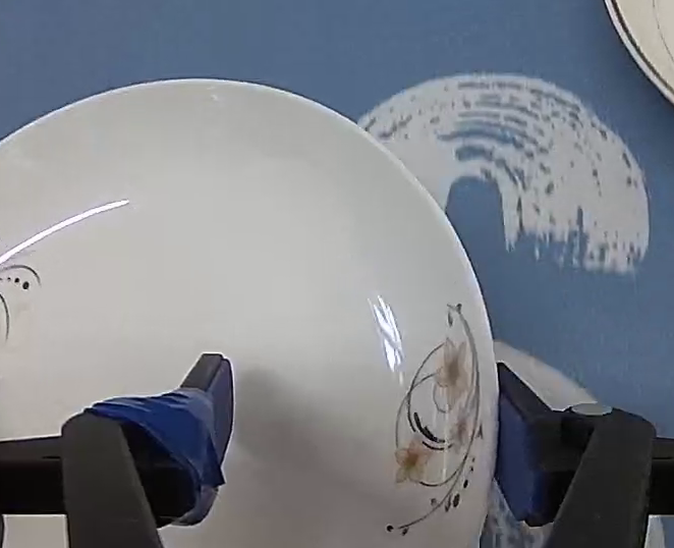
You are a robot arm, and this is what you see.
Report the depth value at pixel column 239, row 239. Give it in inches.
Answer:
The camera is 6.7in from pixel column 239, row 239.
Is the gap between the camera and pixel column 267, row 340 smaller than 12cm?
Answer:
No
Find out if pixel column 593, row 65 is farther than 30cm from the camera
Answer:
No
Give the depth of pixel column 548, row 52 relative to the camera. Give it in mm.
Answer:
About 246mm.
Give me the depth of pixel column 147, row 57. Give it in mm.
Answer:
The depth is 307mm.
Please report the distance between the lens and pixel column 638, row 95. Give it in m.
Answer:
I'd estimate 0.227m.
